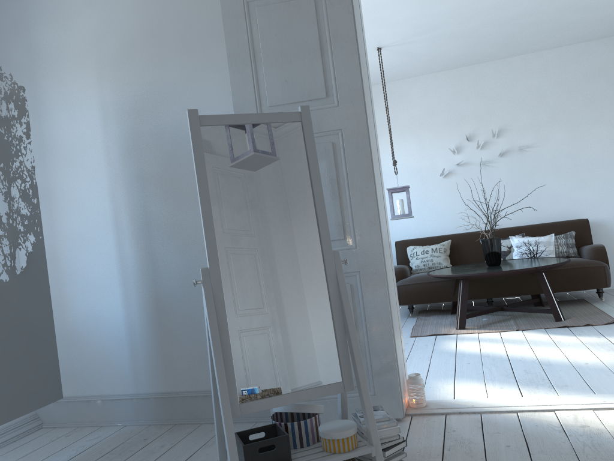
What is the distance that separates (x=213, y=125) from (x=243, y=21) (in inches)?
38.5

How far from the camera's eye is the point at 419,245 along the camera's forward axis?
6.34m

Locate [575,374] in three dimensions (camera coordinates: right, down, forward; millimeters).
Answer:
(1545, 772, 3054)

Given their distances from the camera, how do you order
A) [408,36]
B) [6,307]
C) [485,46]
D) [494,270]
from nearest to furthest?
1. [6,307]
2. [494,270]
3. [408,36]
4. [485,46]

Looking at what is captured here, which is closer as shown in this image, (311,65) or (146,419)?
(311,65)

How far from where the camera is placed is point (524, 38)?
5.64 meters

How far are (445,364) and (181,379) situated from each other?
1.78m

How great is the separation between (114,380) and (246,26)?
7.13 feet

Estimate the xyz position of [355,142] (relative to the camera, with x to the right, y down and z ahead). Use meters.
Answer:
(0.24, -0.49, 2.66)

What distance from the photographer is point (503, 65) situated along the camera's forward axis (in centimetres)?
626

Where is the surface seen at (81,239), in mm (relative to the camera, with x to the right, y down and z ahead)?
(-1375, -3, 3246)

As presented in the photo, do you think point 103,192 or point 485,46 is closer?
point 103,192

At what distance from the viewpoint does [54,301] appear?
3.32 meters

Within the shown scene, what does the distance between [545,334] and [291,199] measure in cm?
300

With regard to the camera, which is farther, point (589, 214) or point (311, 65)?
point (589, 214)

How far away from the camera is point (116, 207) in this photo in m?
3.17

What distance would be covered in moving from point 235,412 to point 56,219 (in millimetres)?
2048

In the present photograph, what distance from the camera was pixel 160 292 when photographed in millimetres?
3106

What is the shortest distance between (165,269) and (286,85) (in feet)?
4.13

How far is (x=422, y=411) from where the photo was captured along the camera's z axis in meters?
2.74

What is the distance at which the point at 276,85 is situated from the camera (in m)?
2.71

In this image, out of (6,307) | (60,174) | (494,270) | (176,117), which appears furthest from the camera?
(494,270)

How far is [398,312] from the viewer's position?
9.76 ft
